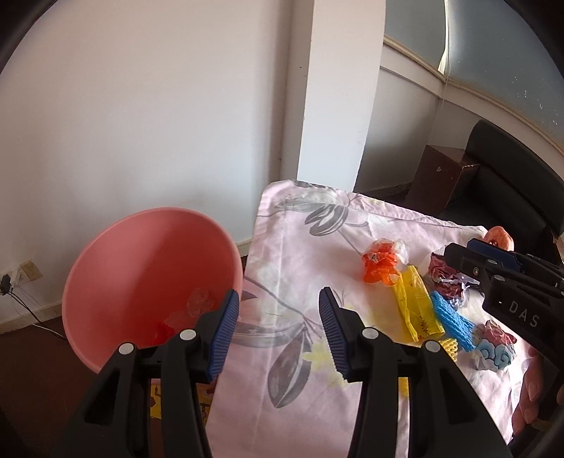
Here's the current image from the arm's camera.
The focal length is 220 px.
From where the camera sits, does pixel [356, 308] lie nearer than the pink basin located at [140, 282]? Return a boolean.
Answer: True
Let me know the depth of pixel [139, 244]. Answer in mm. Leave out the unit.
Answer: 264
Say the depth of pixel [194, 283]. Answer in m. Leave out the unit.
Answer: 0.331
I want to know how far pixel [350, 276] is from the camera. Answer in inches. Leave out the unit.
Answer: 9.9
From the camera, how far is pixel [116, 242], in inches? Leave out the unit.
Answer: 9.3
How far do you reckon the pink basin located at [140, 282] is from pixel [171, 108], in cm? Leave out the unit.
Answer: 42.0
